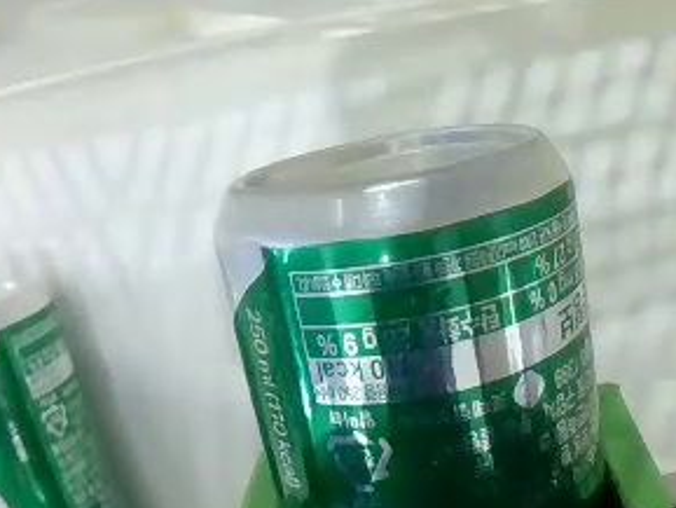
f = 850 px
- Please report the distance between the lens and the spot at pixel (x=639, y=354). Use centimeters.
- ~20.2 cm
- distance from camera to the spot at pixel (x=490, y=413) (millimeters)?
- ~102 mm
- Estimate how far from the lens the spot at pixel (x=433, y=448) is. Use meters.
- ~0.103 m
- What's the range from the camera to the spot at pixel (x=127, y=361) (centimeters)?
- ~22.3 cm
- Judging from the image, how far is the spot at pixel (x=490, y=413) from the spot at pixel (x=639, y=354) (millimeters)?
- ~115 mm
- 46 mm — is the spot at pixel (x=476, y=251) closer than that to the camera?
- no
